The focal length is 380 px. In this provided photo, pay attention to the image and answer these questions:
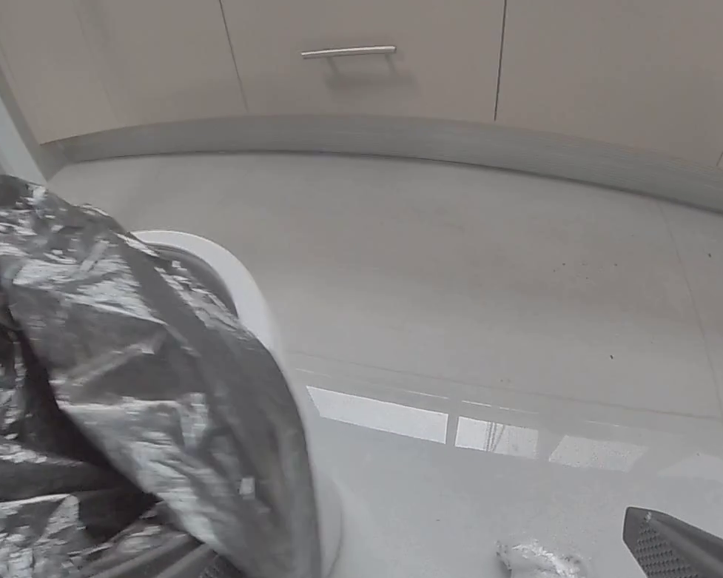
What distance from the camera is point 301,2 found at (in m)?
0.52

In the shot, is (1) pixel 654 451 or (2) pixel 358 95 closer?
(1) pixel 654 451

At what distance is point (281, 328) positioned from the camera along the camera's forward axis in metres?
0.48

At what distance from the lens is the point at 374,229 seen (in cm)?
59.2

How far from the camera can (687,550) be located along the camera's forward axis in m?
0.05

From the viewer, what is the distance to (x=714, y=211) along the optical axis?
0.54m

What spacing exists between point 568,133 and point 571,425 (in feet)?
1.46

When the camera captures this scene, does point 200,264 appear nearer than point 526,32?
Yes

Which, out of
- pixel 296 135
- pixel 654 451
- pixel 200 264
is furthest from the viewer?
pixel 296 135

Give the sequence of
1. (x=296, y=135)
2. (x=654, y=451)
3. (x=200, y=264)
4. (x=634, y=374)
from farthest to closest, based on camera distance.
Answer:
(x=296, y=135) > (x=634, y=374) > (x=654, y=451) > (x=200, y=264)

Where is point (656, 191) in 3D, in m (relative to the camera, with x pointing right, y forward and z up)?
(0.535, 0.572, 0.196)

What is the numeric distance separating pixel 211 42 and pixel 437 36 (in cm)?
39.7

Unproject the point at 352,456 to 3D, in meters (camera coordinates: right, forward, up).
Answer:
(-0.012, 0.356, -0.162)

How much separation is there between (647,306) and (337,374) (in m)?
0.41

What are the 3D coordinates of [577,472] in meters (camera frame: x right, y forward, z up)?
(0.203, 0.302, -0.175)

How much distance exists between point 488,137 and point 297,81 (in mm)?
345

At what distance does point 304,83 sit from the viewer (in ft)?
2.06

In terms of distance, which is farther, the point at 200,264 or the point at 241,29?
the point at 241,29

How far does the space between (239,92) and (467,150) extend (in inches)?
17.16

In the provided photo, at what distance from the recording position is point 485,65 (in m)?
0.51

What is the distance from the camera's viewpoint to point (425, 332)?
44.5 cm

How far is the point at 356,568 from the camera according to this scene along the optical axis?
0.926ft

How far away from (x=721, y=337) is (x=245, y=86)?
0.86 meters
